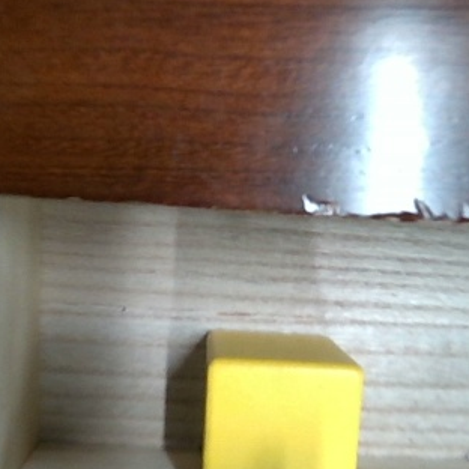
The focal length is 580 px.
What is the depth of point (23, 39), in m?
0.133
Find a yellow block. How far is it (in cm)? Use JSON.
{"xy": [283, 408], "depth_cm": 18.3}
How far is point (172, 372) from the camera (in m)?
0.231
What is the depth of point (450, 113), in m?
0.136
